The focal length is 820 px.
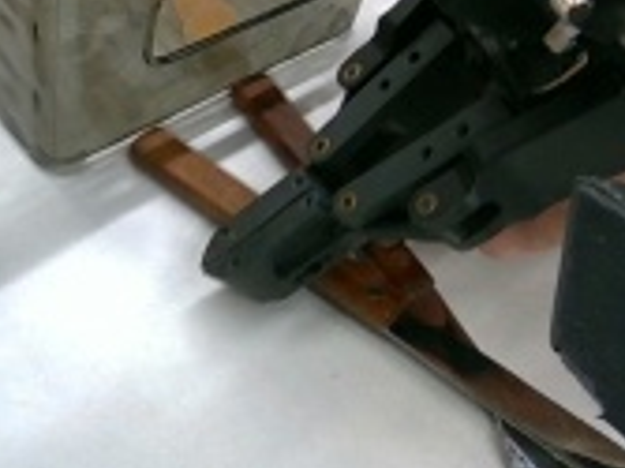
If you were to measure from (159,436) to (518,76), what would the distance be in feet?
0.404

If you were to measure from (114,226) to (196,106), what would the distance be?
6.1cm

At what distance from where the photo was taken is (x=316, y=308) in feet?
0.806

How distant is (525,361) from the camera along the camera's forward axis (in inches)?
10.00

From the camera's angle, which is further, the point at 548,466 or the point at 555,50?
the point at 548,466

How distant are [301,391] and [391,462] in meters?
0.029

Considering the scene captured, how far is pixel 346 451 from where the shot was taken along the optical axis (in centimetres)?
22.1

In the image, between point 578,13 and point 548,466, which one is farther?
point 548,466

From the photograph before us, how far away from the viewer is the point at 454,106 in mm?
216

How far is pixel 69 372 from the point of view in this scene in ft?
0.700

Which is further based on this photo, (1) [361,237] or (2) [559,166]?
(1) [361,237]

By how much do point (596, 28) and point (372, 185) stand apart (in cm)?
6.4

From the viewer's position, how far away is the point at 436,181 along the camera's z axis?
19.4 centimetres

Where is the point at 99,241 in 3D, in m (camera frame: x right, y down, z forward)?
(-0.065, 0.002, 0.241)

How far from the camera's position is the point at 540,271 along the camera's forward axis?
27.7cm

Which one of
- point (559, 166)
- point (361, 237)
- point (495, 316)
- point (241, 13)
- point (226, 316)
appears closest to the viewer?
point (559, 166)

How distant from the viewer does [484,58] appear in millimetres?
195

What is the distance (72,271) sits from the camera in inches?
9.15

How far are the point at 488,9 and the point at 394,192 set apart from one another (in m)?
0.049

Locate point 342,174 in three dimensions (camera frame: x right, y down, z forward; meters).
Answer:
(0.007, -0.016, 0.221)

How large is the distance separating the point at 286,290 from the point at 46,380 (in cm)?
7.0

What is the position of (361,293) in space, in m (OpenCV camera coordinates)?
(0.013, 0.017, 0.242)

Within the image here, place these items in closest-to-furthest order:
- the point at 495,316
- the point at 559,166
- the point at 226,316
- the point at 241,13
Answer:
1. the point at 559,166
2. the point at 226,316
3. the point at 495,316
4. the point at 241,13
